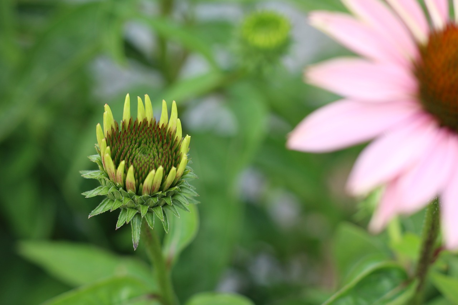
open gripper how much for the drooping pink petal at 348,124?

Around 1.1 centimetres

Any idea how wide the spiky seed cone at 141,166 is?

Around 2.7 centimetres

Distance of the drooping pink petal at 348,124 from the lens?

Around 17.5 centimetres

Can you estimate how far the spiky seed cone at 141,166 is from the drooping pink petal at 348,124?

Around 5.2 centimetres

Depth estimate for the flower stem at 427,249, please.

Around 19.5 centimetres

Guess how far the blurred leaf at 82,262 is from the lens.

Around 27.9 centimetres

